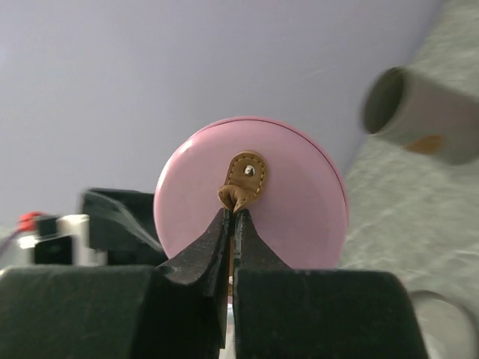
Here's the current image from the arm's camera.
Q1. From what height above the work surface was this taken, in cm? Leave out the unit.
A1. 41.2

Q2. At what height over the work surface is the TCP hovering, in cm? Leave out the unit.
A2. 37.7

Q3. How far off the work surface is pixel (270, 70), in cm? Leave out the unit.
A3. 27.3

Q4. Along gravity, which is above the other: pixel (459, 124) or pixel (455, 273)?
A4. pixel (459, 124)

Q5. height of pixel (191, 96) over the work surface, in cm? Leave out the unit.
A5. 41.8

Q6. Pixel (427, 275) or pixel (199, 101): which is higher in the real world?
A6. pixel (199, 101)

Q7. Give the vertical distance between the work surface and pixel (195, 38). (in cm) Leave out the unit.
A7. 44.4

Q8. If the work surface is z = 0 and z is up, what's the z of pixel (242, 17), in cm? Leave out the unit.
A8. 36.6

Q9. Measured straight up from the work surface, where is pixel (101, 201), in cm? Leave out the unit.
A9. 46.5

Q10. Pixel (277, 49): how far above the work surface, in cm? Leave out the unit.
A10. 27.4

